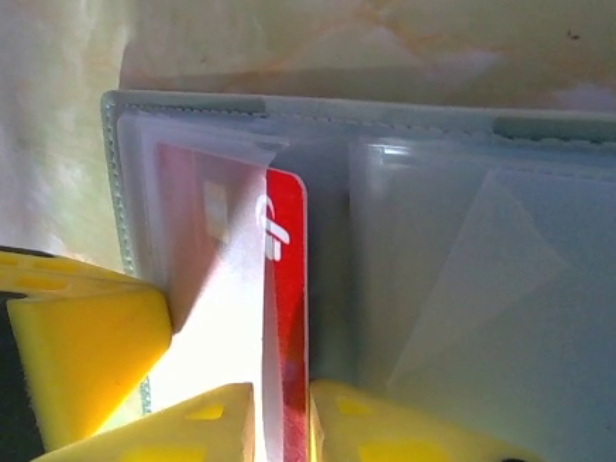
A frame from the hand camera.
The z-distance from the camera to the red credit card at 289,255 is 0.090 m.
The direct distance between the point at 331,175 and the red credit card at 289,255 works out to 0.015 m.
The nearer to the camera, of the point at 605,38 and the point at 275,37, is the point at 605,38.
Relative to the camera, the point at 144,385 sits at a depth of 0.160 m.
